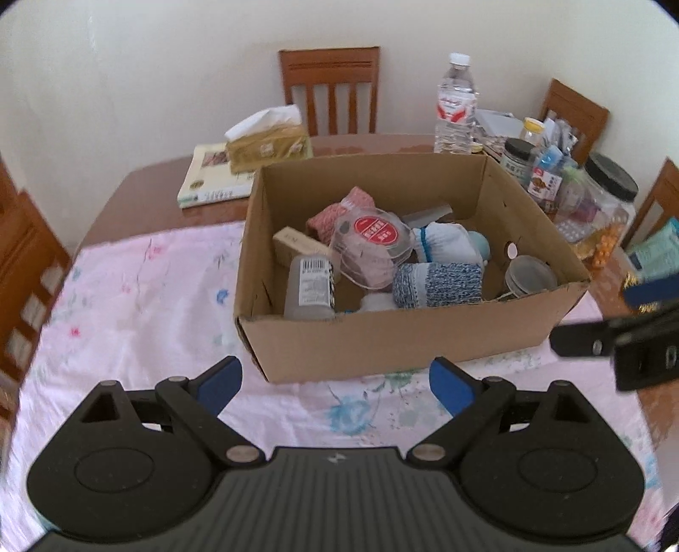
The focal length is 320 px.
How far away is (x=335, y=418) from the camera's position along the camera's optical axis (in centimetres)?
25.2

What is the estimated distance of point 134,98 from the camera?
97.6 centimetres

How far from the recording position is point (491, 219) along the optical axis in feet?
1.21

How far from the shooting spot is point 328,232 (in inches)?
13.26

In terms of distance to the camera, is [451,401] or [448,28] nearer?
[451,401]

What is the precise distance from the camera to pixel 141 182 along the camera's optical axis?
0.54 meters

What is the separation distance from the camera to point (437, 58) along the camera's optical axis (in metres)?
1.00

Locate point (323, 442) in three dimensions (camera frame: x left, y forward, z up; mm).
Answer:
(10, 239, -130)

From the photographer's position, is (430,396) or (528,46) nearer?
(430,396)

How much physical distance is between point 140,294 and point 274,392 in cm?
21.9

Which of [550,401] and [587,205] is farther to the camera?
[587,205]

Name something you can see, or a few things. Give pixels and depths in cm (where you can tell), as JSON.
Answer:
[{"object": "glossy wooden table", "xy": [369, 142], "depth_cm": 59.9}, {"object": "clear plastic bottle", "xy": [455, 106]}, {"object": "cardboard box", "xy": [382, 340], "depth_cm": 21.8}, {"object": "soft pink floral cloth", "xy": [140, 306], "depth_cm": 32.9}]

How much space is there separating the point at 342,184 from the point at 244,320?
8.97 inches

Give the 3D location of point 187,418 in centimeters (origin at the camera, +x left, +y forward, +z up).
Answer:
(3.9, 7.1, -3.5)

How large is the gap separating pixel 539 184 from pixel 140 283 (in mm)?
611

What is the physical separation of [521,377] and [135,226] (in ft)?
1.89

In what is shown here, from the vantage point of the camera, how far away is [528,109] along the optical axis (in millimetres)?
1143

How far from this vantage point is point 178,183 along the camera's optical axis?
20.58 inches
